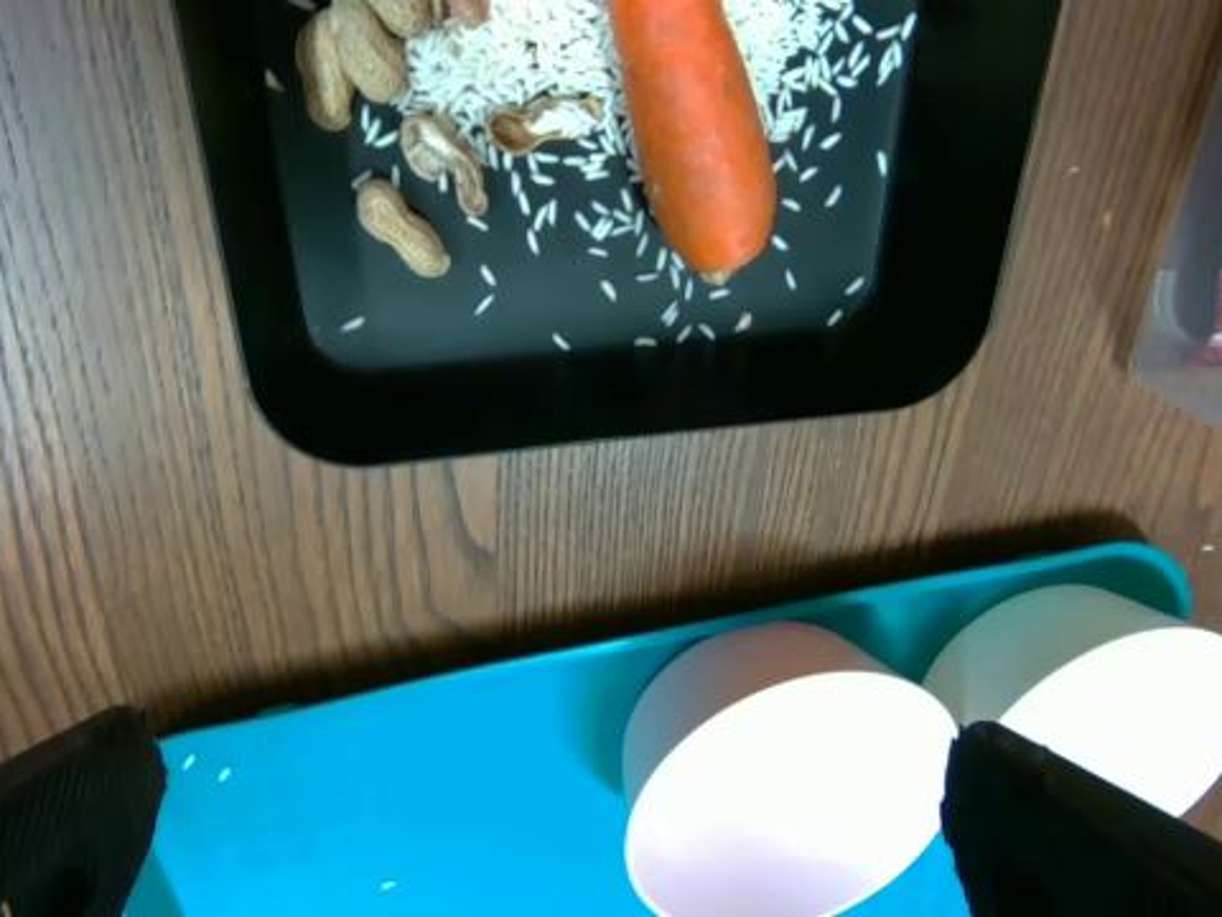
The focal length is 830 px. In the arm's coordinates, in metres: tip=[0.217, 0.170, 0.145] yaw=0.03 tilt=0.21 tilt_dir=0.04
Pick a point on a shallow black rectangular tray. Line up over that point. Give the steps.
Shallow black rectangular tray: at (459, 383)
Going straight down, the gripper lands at: (437, 348)
Gap right in the picture ≈ 0.006 m
Gap up in the picture ≈ -0.009 m
Picture right, in the arm's axes = (cos(yaw), sin(yaw)) = (cos(0.03), sin(0.03)) = (1.000, 0.030)
Picture up, in the arm's axes = (-sin(yaw), cos(yaw)) = (-0.030, 1.000)
Move = gap right × picture right + gap up × picture up = 0.006 × (1.000, 0.030) + (-0.009) × (-0.030, 1.000) = (0.006, -0.009) m
Goal = tip + move = (0.217, 0.170) + (0.006, -0.009) = (0.223, 0.161) m
Distance to move = √(0.006² + (-0.009)²) = 0.011 m
Lined up before moving (within 0.02 m)? 0.011 < 0.02, so yes
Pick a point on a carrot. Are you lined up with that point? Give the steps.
Carrot: at (696, 118)
Going straight down, the gripper lands at: (437, 348)
Gap right in the picture ≈ 0.060 m
Gap up in the picture ≈ 0.060 m
Picture right, in the arm's axes = (cos(yaw), sin(yaw)) = (cos(0.03), sin(0.03)) = (1.000, 0.030)
Picture up, in the arm's axes = (-sin(yaw), cos(yaw)) = (-0.030, 1.000)
Move = gap right × picture right + gap up × picture up = 0.060 × (1.000, 0.030) + 0.060 × (-0.030, 1.000) = (0.058, 0.062) m
Goal = tip + move = (0.217, 0.170) + (0.058, 0.062) = (0.275, 0.232) m
Distance to move = √(0.058² + 0.062²) = 0.085 m
Lined up (within 0.02 m)? 0.085 ≥ 0.02, so no
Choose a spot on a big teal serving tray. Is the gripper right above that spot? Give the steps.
Big teal serving tray: at (413, 798)
Going straight down, the gripper lands at: (437, 348)
Gap right in the picture ≈ -0.017 m
Gap up in the picture ≈ -0.171 m
Picture right, in the arm's axes = (cos(yaw), sin(yaw)) = (cos(0.03), sin(0.03)) = (1.000, 0.030)
Picture up, in the arm's axes = (-sin(yaw), cos(yaw)) = (-0.030, 1.000)
Move = gap right × picture right + gap up × picture up = -0.017 × (1.000, 0.030) + (-0.171) × (-0.030, 1.000) = (-0.012, -0.172) m
Goal = tip + move = (0.217, 0.170) + (-0.012, -0.172) = (0.205, -0.002) m
Distance to move = √((-0.012)² + (-0.172)²) = 0.172 m
Lined up (within 0.02 m)? 0.172 ≥ 0.02, so no
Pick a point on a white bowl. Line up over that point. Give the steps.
White bowl: at (1116, 683)
Going straight down, the gripper lands at: (437, 348)
Gap right in the picture ≈ 0.222 m
Gap up in the picture ≈ -0.118 m
Picture right, in the arm's axes = (cos(yaw), sin(yaw)) = (cos(0.03), sin(0.03)) = (1.000, 0.030)
Picture up, in the arm's axes = (-sin(yaw), cos(yaw)) = (-0.030, 1.000)
Move = gap right × picture right + gap up × picture up = 0.222 × (1.000, 0.030) + (-0.118) × (-0.030, 1.000) = (0.226, -0.111) m
Goal = tip + move = (0.217, 0.170) + (0.226, -0.111) = (0.443, 0.059) m
Distance to move = √(0.226² + (-0.111)²) = 0.252 m
Lined up before moving (within 0.02 m)? 0.252 ≥ 0.02, so no
